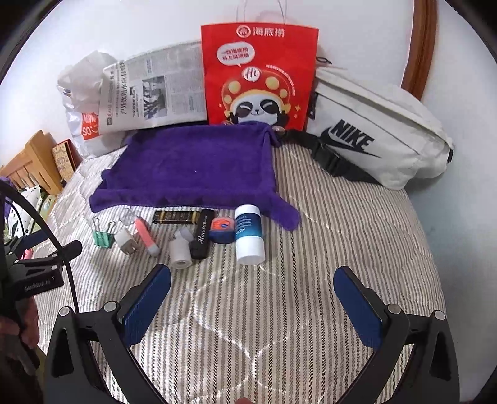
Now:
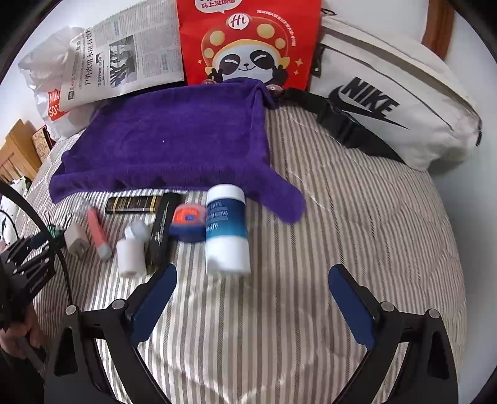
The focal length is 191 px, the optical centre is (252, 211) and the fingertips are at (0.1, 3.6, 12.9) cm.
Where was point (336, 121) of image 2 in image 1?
[325, 157]
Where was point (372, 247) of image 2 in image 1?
[349, 247]
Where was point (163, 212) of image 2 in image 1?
[202, 222]
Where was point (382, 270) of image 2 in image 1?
[357, 263]
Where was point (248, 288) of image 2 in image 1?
[263, 271]
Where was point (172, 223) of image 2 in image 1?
[210, 230]
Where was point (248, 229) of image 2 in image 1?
[263, 234]
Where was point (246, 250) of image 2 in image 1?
[262, 245]
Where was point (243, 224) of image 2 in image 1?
[260, 231]
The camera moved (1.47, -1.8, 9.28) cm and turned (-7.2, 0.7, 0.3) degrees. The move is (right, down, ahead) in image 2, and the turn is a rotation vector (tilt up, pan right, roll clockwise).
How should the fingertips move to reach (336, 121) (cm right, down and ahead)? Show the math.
In image 1: (325, 157)
Lens distortion: too large to triangulate
Depth ≈ 24.1 cm
Right of the camera ≈ 12.5 cm
Down from the camera ≈ -13.3 cm
Offset = (right, down, depth) - fingertips = (12.5, -13.3, 24.1) - (0.1, 3.6, 12.9) = (12.4, -16.9, 11.2) cm
Would the fingertips close on that exact spot? no
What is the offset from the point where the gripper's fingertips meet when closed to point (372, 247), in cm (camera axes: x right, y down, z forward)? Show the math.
In image 1: (349, 247)
Lens distortion: too large to triangulate
Depth ≈ 17.3 cm
Right of the camera ≈ 12.8 cm
Down from the camera ≈ 3.9 cm
Offset = (right, down, depth) - fingertips = (12.8, 3.9, 17.3) - (0.1, 3.6, 12.9) = (12.7, 0.3, 4.4) cm
Would the fingertips close on that exact spot? no
